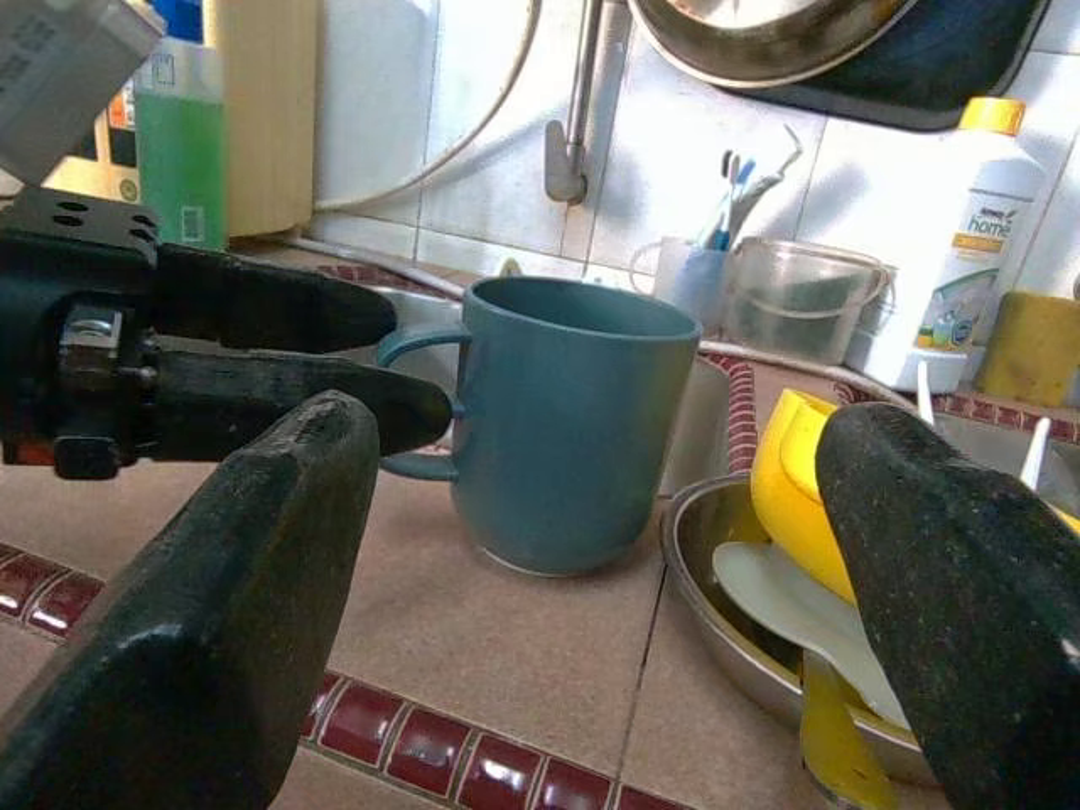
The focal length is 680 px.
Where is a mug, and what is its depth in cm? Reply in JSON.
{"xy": [571, 367], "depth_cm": 20.9}
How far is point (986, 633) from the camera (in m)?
0.064
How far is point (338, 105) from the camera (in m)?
0.733
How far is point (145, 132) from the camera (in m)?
0.504
